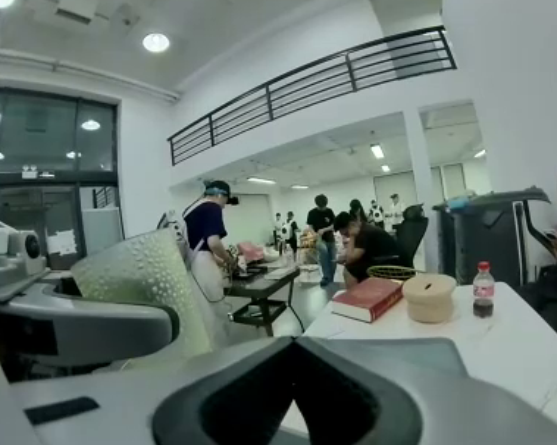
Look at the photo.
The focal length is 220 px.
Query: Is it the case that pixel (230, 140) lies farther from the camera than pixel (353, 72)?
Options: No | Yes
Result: Yes
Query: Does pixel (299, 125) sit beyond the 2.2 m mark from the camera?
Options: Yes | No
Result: Yes
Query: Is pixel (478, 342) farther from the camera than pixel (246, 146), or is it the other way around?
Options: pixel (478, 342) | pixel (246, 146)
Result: pixel (246, 146)
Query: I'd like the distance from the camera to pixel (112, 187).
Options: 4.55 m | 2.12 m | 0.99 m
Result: 4.55 m
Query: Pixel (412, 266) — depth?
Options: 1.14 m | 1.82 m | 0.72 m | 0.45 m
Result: 1.82 m
